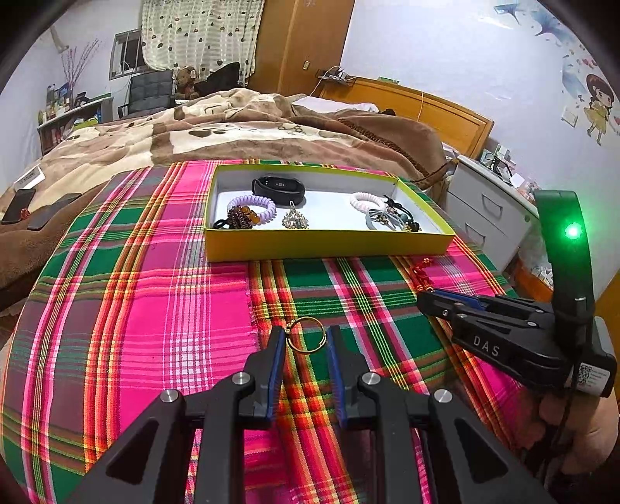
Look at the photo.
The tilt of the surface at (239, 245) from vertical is 2 deg.
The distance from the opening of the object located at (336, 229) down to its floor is 1.2 inches.
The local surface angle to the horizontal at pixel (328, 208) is 1 deg.
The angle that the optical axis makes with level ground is 39 deg.
